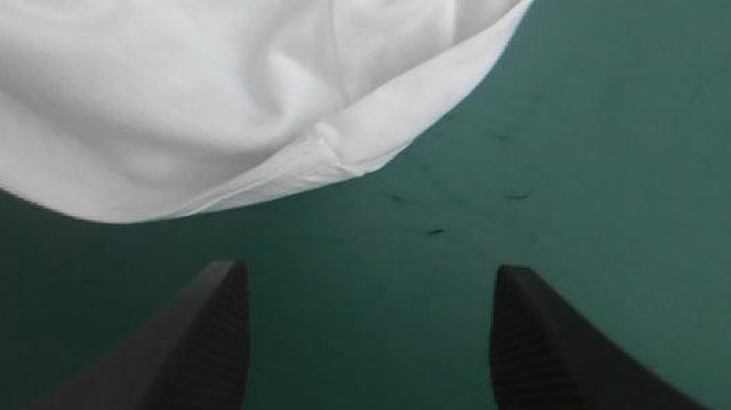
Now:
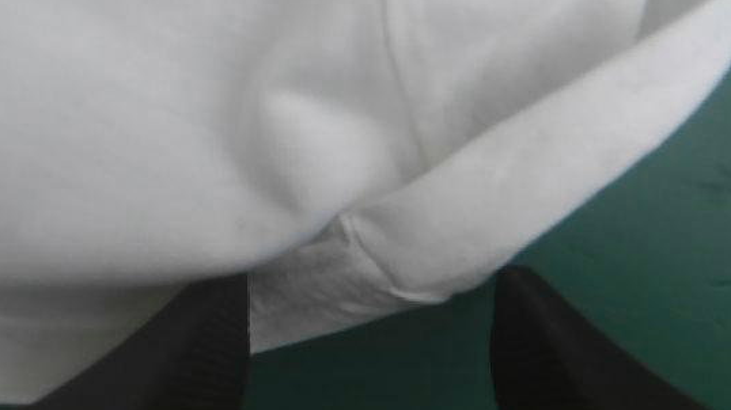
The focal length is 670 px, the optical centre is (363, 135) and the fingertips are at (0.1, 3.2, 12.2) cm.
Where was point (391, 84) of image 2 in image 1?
[333, 53]
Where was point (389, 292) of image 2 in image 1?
[338, 166]
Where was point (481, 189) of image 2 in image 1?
[388, 108]
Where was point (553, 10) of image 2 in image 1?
[410, 25]
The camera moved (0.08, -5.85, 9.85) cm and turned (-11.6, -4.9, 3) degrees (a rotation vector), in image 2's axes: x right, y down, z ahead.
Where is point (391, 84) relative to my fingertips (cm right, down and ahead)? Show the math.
Match in image 1: (333, 53)
Lens distortion: small
Without the rotation = (333, 53) rotated by (11.6, 4.9, -3) degrees = (382, -90)
Disparity in y = -90 - 84 = -174 px
Pixels from centre = -90 - 135 = -225 px
Depth = (focal length * move down - pixels from centre * move ahead) / disparity = (670 * (-5.85) - (-225) * 9.85) / (-174) = (-3919.5 - (-2216.25)) / (-174) = -1703.25 / (-174) = 9.8 cm
Right of the camera = (x - centre x) * depth / focal length = (391 - 363) * 9.8 / 670 = 0.4 cm
Down from the camera = (y - centre y) * depth / focal length = (84 - 135) * 9.8 / 670 = -0.7 cm
Offset = (right, down, depth) - fingertips = (0.4, -0.7, 9.8) - (0.1, 3.2, 12.2) = (0.3, -3.9, -2.4) cm
Between the fingers? no
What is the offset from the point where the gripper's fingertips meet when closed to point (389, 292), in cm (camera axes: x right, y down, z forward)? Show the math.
Match in image 1: (338, 166)
Lens distortion: small
Without the rotation = (338, 166) rotated by (11.6, 4.9, -3) degrees = (394, 29)
Disparity in y = 29 - 292 = -263 px
Pixels from centre = 29 - 135 = -106 px
Depth = (focal length * move down - pixels from centre * move ahead) / disparity = (670 * (-5.85) - (-106) * 9.85) / (-263) = (-3919.5 - (-1044.1)) / (-263) = -2875.4 / (-263) = 10.9 cm
Right of the camera = (x - centre x) * depth / focal length = (389 - 363) * 10.9 / 670 = 0.4 cm
Down from the camera = (y - centre y) * depth / focal length = (292 - 135) * 10.9 / 670 = 2.6 cm
Offset = (right, down, depth) - fingertips = (0.4, 2.6, 10.9) - (0.1, 3.2, 12.2) = (0.3, -0.6, -1.3) cm
Between the fingers? maybe
